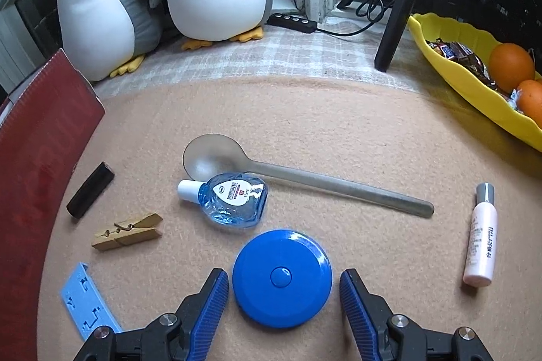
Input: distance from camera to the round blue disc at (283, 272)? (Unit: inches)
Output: 4.5 inches
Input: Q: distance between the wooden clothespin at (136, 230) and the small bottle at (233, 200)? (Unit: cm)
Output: 6.8 centimetres
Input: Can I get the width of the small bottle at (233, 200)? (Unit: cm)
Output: 3.0 centimetres
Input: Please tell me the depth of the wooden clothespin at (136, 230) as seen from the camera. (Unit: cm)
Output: 13.2 centimetres
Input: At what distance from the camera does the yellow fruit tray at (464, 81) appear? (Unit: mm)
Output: 134 millimetres
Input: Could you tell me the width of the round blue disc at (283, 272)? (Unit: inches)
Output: 2.0 inches
